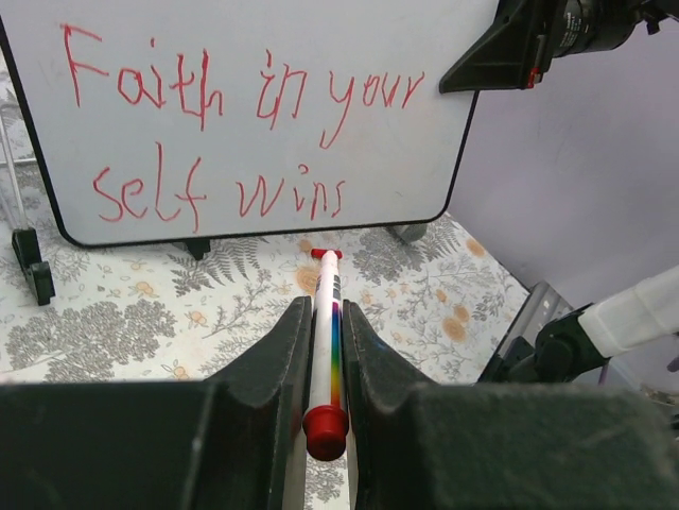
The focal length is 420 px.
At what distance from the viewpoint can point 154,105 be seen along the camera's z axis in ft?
1.16

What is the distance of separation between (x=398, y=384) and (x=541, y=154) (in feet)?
2.43

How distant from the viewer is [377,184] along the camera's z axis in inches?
18.37

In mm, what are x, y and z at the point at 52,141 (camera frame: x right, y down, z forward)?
(-236, -99, 348)

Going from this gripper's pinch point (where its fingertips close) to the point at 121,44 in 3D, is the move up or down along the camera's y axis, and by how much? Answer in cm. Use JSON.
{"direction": "up", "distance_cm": 18.6}

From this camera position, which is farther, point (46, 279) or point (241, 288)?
point (241, 288)

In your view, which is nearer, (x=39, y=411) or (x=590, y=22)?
(x=39, y=411)

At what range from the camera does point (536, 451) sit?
3.1 cm

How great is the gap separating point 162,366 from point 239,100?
0.25 metres

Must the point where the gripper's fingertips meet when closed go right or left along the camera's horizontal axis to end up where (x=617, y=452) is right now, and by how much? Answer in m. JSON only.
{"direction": "right", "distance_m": 0.023}

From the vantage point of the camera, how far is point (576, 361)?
1.542 feet

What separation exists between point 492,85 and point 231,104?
260 millimetres

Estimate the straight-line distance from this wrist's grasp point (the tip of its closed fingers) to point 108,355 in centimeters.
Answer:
29.1

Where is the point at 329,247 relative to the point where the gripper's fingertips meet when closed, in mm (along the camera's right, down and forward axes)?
(-1, -34, 421)

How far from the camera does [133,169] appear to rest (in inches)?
14.99

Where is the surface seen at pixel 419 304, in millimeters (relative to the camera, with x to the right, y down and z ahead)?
(124, 64, 585)

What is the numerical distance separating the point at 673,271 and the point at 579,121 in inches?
13.36

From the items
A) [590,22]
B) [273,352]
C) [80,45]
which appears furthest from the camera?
[590,22]

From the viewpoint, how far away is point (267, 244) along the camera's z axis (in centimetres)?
52.1

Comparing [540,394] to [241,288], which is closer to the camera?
[540,394]

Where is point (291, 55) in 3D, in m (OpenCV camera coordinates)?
(-0.035, -0.178, 0.363)

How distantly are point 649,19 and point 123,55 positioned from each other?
492 mm

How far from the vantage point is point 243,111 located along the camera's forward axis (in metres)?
0.38

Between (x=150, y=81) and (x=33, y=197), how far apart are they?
187 millimetres

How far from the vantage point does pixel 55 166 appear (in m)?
0.36

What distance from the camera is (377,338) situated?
0.345ft

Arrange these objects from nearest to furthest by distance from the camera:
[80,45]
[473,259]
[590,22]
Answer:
[80,45]
[590,22]
[473,259]
